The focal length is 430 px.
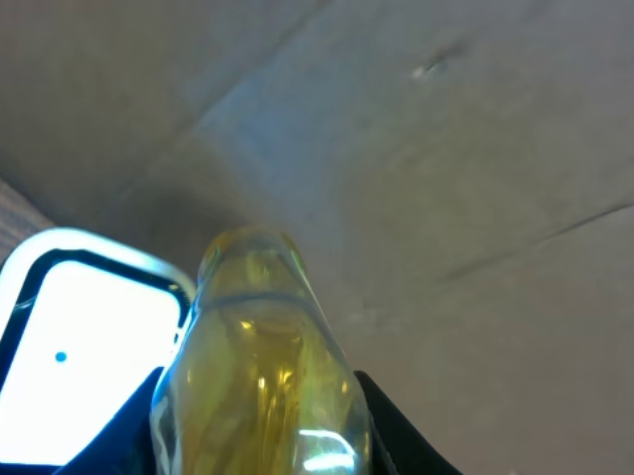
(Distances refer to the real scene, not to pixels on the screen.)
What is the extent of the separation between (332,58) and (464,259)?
0.384ft

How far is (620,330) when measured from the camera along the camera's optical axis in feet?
0.76

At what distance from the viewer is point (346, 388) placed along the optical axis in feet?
0.27

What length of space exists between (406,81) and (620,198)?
102 mm

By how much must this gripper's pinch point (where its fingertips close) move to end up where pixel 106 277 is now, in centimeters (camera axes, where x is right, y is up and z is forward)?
(-7.5, 1.8, 6.9)

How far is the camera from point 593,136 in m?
0.17

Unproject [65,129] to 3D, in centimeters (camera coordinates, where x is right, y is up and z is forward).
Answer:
(-13.6, 5.8, 21.7)

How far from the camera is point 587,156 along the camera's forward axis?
18.0 centimetres

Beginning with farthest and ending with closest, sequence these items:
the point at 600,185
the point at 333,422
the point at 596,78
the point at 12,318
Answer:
1. the point at 600,185
2. the point at 596,78
3. the point at 12,318
4. the point at 333,422

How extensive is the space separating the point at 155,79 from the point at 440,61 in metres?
0.12

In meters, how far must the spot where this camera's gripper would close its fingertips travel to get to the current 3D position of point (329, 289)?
0.16

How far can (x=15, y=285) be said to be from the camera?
0.14 meters

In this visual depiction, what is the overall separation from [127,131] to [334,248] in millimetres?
125

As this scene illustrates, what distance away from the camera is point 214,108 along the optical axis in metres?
0.20

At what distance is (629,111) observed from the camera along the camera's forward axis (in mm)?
168

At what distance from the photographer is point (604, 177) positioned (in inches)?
7.25

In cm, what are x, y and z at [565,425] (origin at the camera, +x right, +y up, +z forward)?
(15.6, -11.9, 28.5)

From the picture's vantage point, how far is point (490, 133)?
181 mm

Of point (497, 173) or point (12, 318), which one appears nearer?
point (12, 318)

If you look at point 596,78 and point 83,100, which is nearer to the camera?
point 596,78

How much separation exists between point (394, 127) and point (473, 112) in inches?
1.23

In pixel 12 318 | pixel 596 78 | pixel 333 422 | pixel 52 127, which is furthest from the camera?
pixel 52 127

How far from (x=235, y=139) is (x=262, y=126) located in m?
0.02

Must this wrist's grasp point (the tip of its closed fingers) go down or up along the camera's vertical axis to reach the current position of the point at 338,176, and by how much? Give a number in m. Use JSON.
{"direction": "up", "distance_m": 0.064}

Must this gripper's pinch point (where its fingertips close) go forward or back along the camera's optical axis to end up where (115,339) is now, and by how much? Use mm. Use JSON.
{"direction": "forward", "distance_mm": 70}

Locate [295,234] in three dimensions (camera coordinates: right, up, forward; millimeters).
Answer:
(-12, 2, 232)
